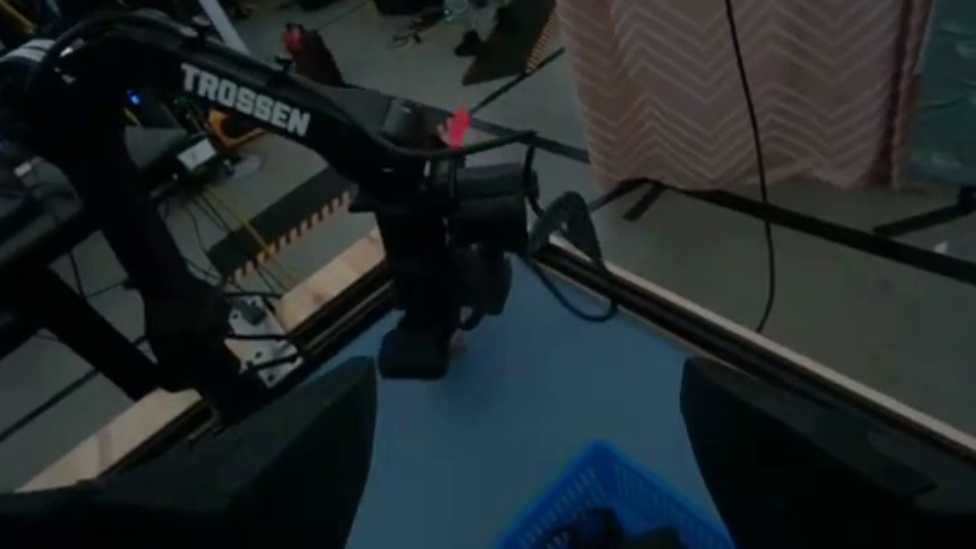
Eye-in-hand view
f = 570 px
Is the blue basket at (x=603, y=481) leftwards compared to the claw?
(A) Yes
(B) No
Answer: (B)
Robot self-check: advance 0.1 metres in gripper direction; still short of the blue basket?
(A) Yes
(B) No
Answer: (A)
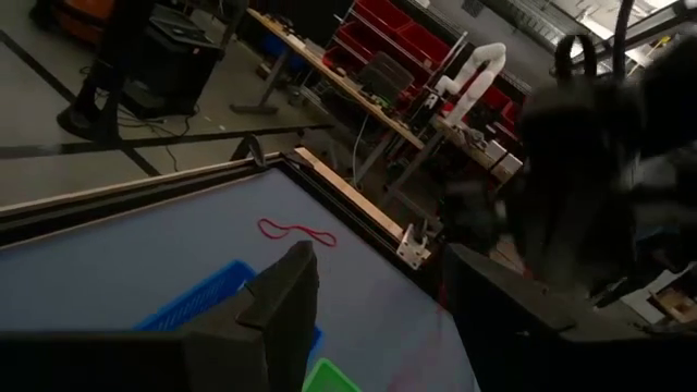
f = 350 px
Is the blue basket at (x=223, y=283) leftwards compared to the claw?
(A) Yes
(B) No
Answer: (A)
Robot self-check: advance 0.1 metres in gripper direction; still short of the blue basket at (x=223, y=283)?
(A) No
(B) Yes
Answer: (B)
